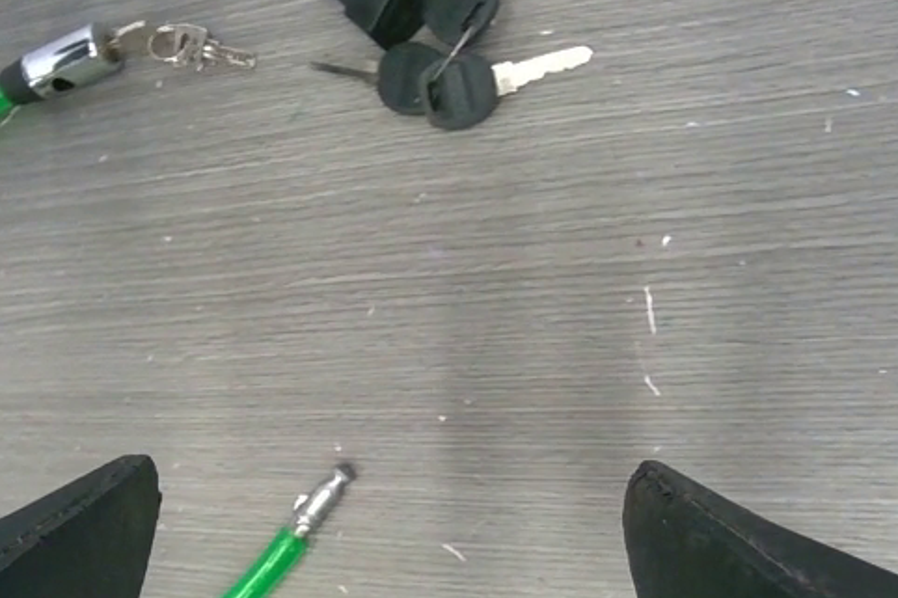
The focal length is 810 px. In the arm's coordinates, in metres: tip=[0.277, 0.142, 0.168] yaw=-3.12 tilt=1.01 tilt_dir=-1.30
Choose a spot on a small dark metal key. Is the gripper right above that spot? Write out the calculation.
Small dark metal key: pixel (461, 2)
Going straight down, the gripper lands at: (544, 464)
Offset right in the picture: about -0.021 m
Offset up in the picture: about 0.167 m
Picture right, in the arm's axes = (cos(yaw), sin(yaw)) = (cos(-3.12), sin(-3.12)) = (-1.000, -0.022)
Picture up, in the arm's axes = (-sin(yaw), cos(yaw)) = (0.022, -1.000)
Move = offset right * picture right + offset up * picture up = -0.021 * (-1.000, -0.022) + 0.167 * (0.022, -1.000) = (0.025, -0.167) m
New position = tip + move = (0.277, 0.142) + (0.025, -0.167) = (0.302, -0.025) m
Length of the move = sqrt(0.025^2 + (-0.167)^2) = 0.169 m
Lined up (within 0.02 m)? 0.169 >= 0.02, so no
